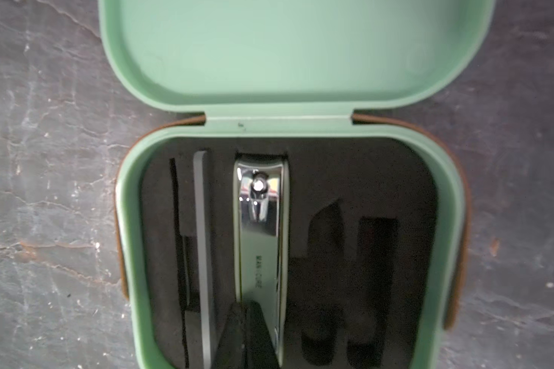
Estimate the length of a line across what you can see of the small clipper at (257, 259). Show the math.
Physical size ≈ 1.9 cm
Opposite edges: (235, 259), (287, 260)
Size in the image = √((287 − 235)² + (260 − 259)²) = 52 px
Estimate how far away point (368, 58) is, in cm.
8.3
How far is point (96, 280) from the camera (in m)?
0.120
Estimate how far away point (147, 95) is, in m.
0.092
